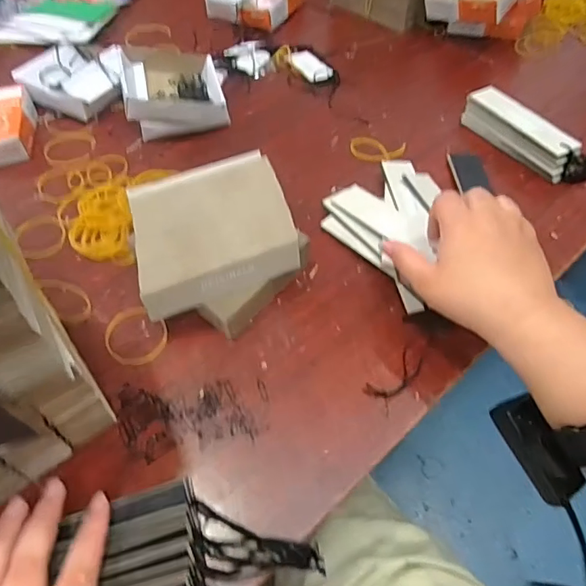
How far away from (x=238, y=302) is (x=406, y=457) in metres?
0.797

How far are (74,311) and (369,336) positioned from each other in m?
0.252

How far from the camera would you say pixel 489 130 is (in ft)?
1.800

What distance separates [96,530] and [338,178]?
14.83 inches

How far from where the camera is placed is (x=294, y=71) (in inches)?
24.61

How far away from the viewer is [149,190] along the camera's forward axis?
415 millimetres

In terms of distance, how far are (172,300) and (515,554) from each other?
2.996 ft

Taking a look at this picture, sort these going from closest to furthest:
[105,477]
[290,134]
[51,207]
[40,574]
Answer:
[40,574]
[105,477]
[51,207]
[290,134]

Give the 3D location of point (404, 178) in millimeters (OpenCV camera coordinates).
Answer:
(110, -114, 490)

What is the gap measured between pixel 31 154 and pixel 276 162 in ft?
0.901

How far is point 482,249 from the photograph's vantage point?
1.104ft

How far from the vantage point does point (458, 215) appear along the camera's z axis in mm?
355

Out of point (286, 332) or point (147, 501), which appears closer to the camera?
point (147, 501)

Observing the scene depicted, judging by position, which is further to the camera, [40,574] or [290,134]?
[290,134]

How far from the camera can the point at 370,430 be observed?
0.376 meters

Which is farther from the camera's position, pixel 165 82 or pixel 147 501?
pixel 165 82

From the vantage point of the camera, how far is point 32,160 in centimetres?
54.3

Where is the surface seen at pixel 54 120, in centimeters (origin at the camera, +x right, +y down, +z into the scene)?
(-28.2, -20.4, 57.9)

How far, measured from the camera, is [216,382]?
0.396m

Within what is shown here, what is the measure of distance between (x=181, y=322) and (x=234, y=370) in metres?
0.065

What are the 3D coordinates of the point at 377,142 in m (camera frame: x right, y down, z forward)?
(0.094, -0.168, 0.549)

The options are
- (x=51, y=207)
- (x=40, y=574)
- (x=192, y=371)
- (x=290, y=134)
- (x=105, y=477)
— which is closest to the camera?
(x=40, y=574)

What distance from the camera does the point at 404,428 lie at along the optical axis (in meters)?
0.378
